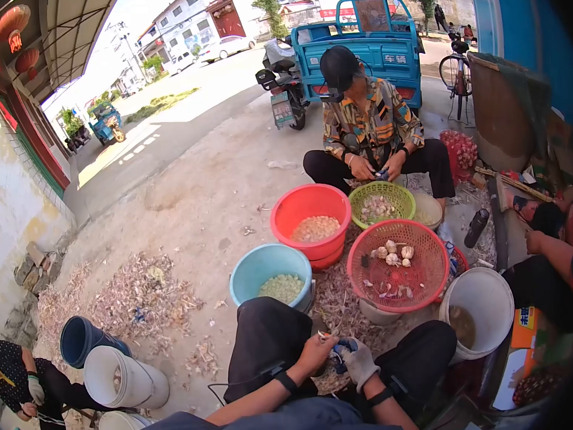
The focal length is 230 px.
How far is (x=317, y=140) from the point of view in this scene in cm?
190.1

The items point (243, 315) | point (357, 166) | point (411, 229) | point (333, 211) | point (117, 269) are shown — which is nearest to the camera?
point (243, 315)

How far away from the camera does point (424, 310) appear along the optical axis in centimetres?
80.5

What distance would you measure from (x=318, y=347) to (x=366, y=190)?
794mm

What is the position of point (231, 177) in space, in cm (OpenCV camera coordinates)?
(-45.0, -31.0, 180.7)

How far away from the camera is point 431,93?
1.725m

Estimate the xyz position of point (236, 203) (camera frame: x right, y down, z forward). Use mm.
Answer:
(-346, -76, 1562)

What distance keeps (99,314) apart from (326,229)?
1654mm

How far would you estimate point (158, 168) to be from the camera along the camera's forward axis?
7.454 ft

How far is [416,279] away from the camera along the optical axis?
706 millimetres

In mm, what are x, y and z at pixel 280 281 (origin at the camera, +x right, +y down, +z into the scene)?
(-25, 319, 1057)

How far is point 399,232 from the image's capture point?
2.596 feet

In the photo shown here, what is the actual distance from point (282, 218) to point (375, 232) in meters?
0.461

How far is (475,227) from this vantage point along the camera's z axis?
81.8 centimetres

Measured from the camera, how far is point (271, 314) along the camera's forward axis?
0.534 m

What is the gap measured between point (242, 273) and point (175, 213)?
3.563 feet

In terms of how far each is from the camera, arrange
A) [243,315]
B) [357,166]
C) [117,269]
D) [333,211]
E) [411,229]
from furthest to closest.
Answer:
[117,269] → [333,211] → [357,166] → [411,229] → [243,315]

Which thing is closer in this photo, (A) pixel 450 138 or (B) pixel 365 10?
(A) pixel 450 138

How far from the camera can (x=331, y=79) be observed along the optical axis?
2.636 feet

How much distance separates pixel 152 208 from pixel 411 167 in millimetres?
2048

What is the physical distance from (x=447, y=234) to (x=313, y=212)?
2.387ft

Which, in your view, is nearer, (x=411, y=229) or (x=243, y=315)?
(x=243, y=315)
